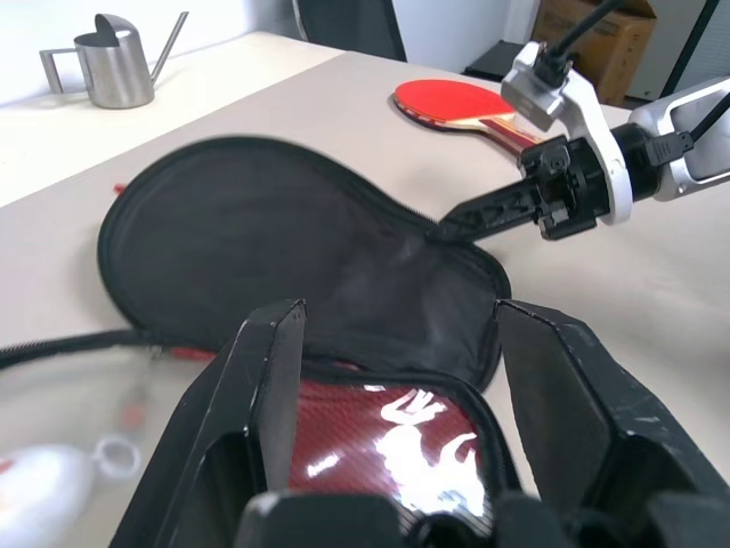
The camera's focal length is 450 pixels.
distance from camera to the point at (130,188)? 34 centimeters
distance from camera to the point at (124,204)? 33 centimeters
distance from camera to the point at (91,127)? 51 centimeters
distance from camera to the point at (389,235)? 35 centimeters
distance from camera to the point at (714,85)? 25 centimeters
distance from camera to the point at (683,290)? 34 centimeters
